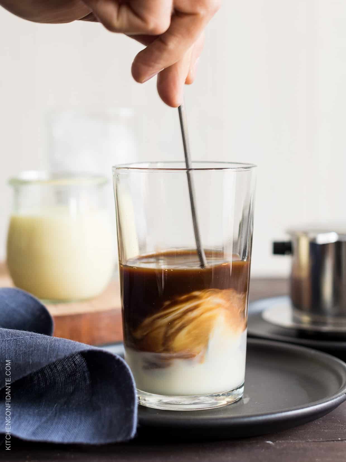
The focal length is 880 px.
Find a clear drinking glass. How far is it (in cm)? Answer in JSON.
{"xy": [175, 280], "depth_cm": 40.9}
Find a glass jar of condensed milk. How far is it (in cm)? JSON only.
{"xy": [60, 235], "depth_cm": 62.1}
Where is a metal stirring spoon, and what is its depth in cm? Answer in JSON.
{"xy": [190, 184], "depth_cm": 40.9}
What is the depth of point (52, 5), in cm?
43.6
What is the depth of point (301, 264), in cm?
60.8
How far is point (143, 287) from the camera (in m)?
0.416
